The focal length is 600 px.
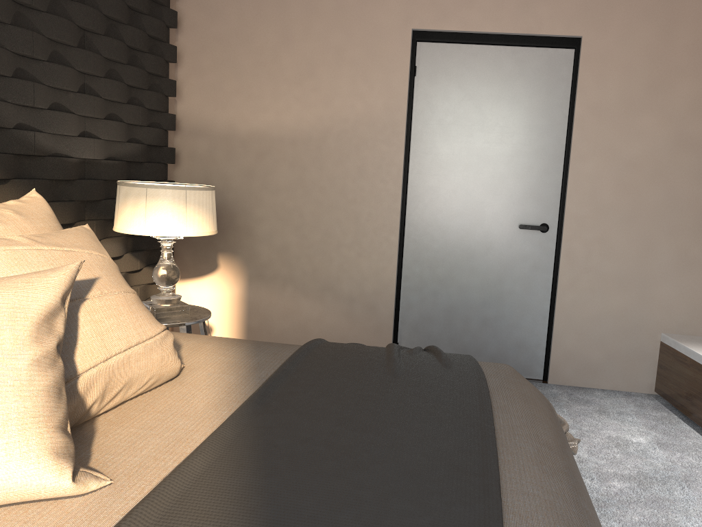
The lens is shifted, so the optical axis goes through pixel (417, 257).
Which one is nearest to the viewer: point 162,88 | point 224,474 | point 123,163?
point 224,474

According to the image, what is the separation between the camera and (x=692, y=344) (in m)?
3.41

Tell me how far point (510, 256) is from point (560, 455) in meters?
2.29

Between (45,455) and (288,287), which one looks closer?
(45,455)

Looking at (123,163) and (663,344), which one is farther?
(663,344)

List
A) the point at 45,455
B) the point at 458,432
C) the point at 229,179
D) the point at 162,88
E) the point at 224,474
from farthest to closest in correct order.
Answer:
the point at 229,179, the point at 162,88, the point at 458,432, the point at 224,474, the point at 45,455

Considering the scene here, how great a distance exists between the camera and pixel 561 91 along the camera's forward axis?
142 inches

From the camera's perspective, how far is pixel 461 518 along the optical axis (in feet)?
3.49

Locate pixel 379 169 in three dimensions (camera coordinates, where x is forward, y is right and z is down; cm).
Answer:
(372, -23, -54)

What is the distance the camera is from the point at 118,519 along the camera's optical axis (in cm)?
100

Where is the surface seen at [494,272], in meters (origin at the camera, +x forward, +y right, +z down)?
(3.77, 0.48, 0.09)

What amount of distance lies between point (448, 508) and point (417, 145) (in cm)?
288

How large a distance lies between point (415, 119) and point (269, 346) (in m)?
2.07

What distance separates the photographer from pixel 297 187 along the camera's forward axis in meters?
3.79

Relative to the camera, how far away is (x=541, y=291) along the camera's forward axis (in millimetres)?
3755

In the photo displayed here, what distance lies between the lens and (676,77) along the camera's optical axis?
11.4ft

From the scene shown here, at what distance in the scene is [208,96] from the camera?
3.78 meters

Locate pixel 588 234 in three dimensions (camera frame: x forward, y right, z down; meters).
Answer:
(3.63, 1.03, -0.14)

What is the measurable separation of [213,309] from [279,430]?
281 centimetres

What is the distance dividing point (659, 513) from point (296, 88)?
2975 millimetres

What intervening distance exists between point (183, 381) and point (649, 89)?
3014mm

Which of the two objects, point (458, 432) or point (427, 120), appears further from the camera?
point (427, 120)

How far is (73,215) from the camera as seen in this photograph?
2.78 m
